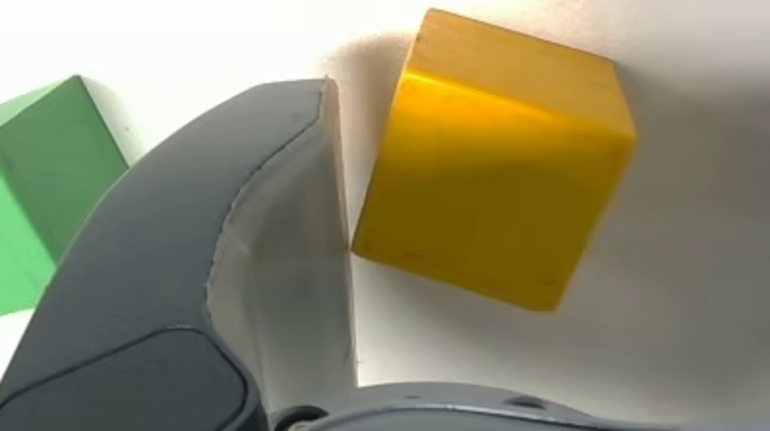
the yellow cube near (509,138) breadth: 3.7 centimeters
